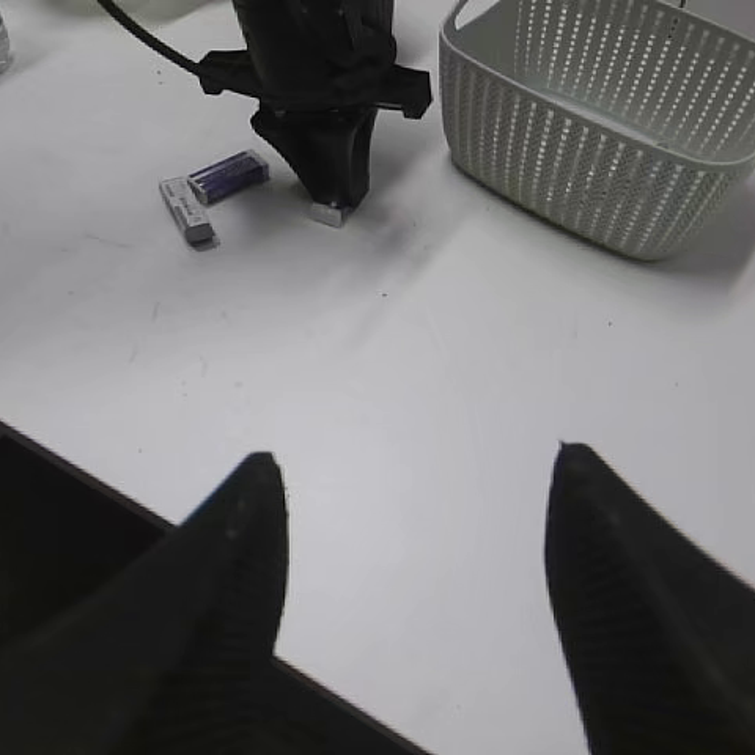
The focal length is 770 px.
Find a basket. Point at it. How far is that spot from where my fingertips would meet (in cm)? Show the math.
Where the fingertips would meet: at (422, 510), depth ≈ 12.1 cm
Basket: at (620, 77), depth ≈ 55.4 cm
Forward = object depth − fingertip depth = 55.4 − 12.1 = 43.3 cm
Right of the fingertips ≈ 13.7 cm
Down from the fingertips ≈ -21.8 cm
Total distance = √(forward² + right² + down²) = √(43.3² + 13.7² + (-21.8)²) = 50.4 cm
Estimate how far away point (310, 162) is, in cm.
46.0
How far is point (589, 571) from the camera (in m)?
0.099
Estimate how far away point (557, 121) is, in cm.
43.2
